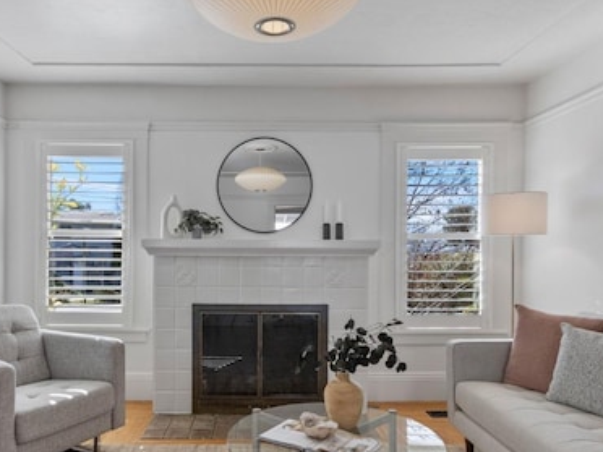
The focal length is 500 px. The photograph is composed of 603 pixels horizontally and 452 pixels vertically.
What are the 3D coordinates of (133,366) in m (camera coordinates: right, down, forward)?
(-1.40, 1.18, 4.03)

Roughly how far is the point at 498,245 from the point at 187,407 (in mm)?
2843

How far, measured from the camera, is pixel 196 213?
3907mm

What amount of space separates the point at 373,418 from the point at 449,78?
2898mm

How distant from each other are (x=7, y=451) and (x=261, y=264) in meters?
2.13

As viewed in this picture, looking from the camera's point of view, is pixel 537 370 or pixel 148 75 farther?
pixel 148 75

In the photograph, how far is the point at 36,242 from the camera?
158 inches

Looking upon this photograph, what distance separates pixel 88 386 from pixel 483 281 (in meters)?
3.17

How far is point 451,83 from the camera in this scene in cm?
429

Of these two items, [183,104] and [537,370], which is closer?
[537,370]

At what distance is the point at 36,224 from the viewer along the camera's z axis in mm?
4030

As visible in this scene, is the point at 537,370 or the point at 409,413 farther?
the point at 409,413

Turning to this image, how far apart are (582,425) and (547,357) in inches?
23.4

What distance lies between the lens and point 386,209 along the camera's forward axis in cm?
427

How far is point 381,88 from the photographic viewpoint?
433cm

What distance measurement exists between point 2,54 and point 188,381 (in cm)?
269

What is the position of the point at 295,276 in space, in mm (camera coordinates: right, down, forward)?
(-53, 395, 3896)

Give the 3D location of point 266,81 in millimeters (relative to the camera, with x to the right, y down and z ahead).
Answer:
(-290, -1135, 4098)

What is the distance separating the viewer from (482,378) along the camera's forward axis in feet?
9.90

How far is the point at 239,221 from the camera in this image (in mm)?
4151

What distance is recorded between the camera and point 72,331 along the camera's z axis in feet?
13.1
